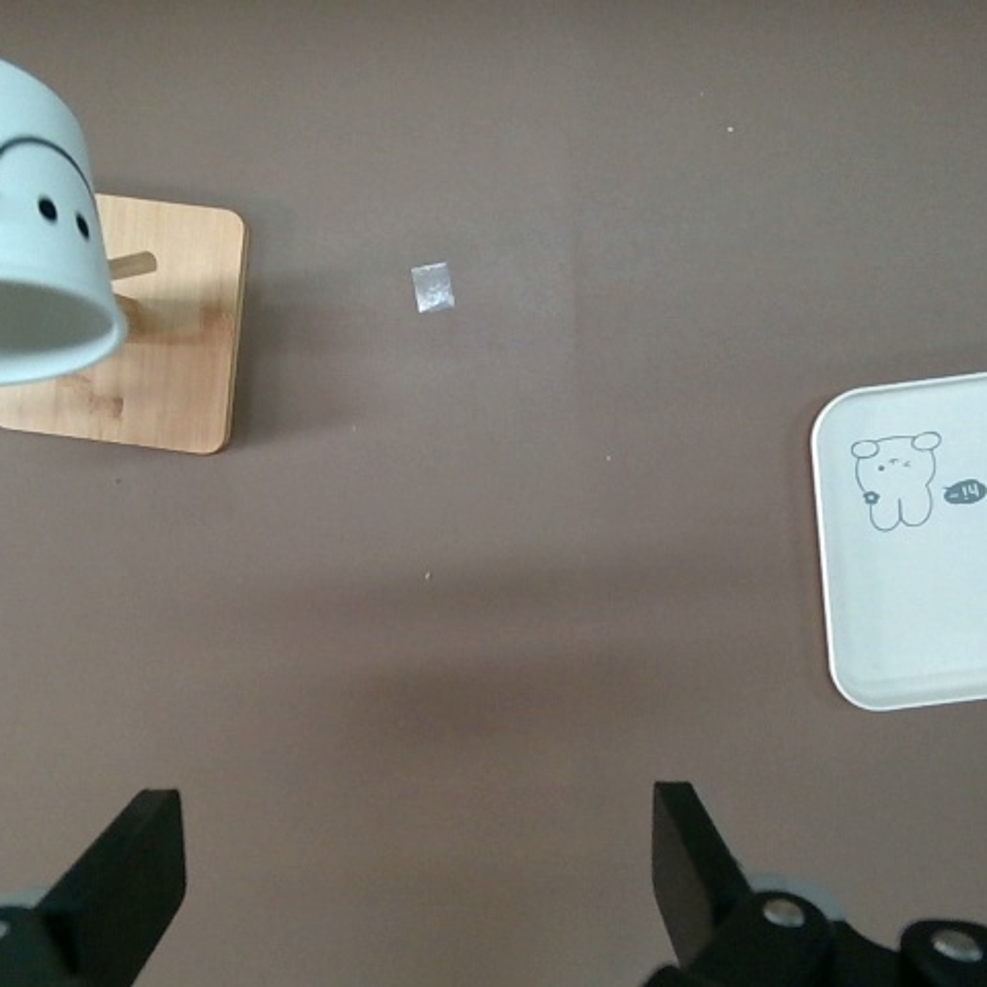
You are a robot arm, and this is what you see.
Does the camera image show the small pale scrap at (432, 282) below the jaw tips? No.
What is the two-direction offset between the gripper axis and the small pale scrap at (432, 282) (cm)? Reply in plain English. Shift 1.7 cm left and 17.4 cm up.
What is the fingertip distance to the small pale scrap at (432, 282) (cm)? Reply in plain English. Roughly 41.3 cm.
